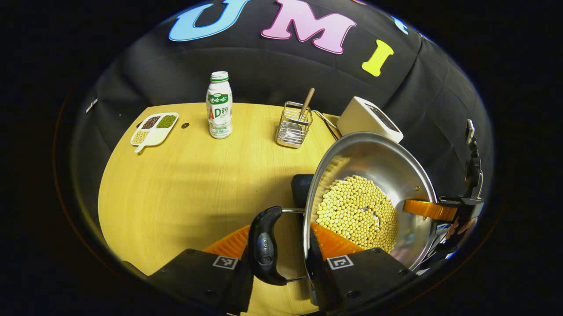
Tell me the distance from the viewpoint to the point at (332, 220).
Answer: 16.5 centimetres
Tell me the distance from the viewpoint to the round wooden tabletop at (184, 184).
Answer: 25.1 centimetres
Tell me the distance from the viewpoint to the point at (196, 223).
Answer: 20.8 centimetres
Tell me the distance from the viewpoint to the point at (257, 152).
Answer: 35.3 centimetres
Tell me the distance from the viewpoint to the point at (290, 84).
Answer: 51.1 centimetres
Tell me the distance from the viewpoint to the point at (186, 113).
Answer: 39.9 centimetres
